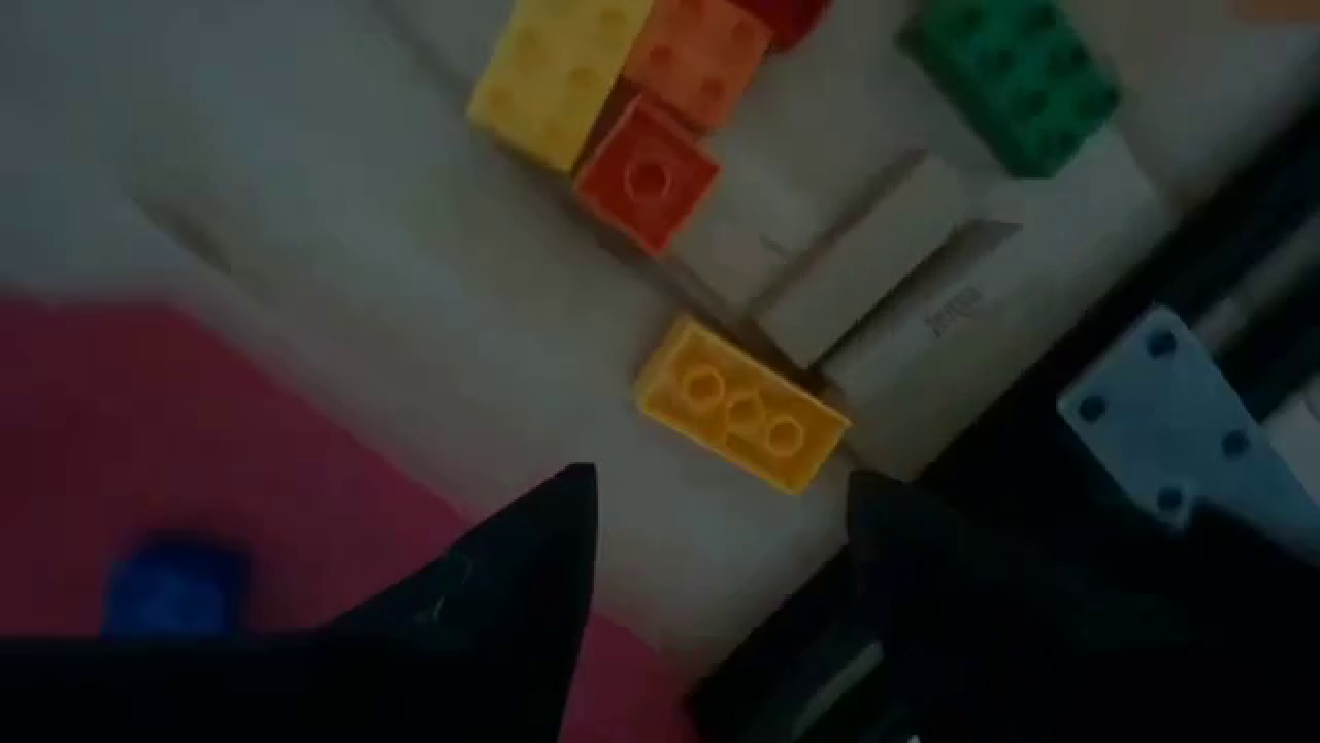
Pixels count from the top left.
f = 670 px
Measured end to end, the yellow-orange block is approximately 7 centimetres.
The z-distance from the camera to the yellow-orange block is 22 centimetres.
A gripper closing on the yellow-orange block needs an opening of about 3 centimetres.
